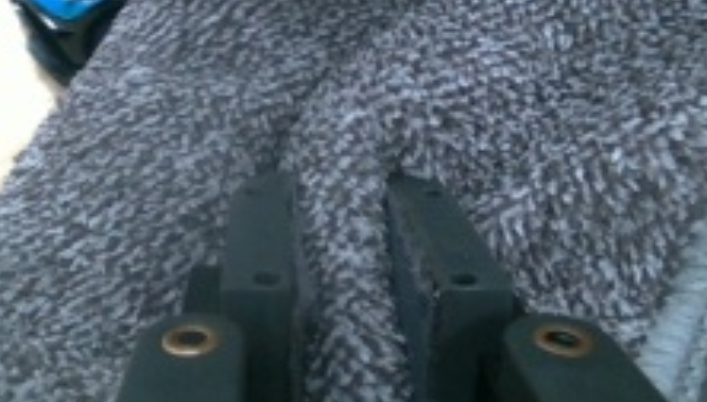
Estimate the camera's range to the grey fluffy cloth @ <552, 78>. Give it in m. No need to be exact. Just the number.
0.10
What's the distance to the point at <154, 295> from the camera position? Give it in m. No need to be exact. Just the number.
0.08
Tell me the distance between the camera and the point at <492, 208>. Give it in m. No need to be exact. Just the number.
0.09
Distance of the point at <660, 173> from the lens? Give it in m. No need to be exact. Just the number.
0.09
